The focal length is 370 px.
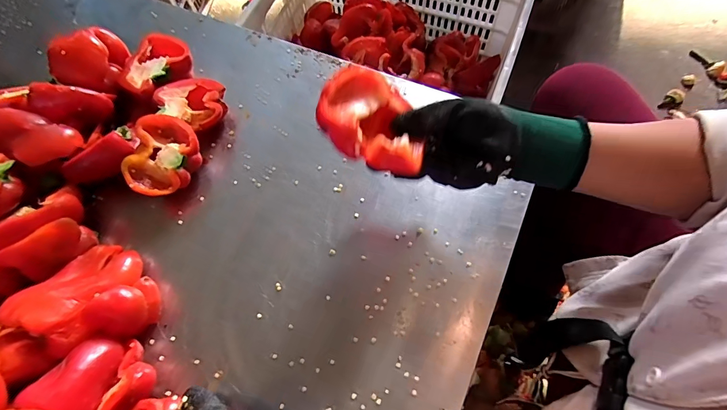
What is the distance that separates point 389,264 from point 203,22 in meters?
0.478

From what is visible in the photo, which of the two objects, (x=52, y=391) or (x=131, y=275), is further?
(x=131, y=275)

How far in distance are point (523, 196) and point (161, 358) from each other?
0.448 metres

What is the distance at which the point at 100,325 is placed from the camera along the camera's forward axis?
1.221 ft

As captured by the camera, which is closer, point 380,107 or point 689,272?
point 689,272

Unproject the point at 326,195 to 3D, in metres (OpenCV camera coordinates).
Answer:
(-0.045, -0.012, 0.462)

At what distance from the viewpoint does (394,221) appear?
44.2cm

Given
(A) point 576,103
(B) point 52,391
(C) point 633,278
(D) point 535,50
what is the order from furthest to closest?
(D) point 535,50
(A) point 576,103
(C) point 633,278
(B) point 52,391

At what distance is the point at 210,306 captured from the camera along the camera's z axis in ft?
1.382

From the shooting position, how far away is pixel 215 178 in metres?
0.482

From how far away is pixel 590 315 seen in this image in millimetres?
362

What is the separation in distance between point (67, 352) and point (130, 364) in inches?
2.56

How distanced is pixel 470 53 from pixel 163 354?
0.784 m

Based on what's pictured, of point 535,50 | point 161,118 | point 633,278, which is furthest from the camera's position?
point 535,50

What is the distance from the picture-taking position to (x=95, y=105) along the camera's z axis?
481 millimetres

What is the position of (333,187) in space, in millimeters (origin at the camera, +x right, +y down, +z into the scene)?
(-38, -22, 464)

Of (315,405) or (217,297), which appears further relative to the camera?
(217,297)

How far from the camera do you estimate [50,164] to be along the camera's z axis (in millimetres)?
460

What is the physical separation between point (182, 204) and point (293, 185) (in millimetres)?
141

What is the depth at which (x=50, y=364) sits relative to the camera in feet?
1.233

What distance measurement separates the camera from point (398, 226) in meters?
0.440

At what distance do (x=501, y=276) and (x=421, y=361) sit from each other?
0.418 feet

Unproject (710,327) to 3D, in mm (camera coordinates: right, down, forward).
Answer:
(204, 72, 218)
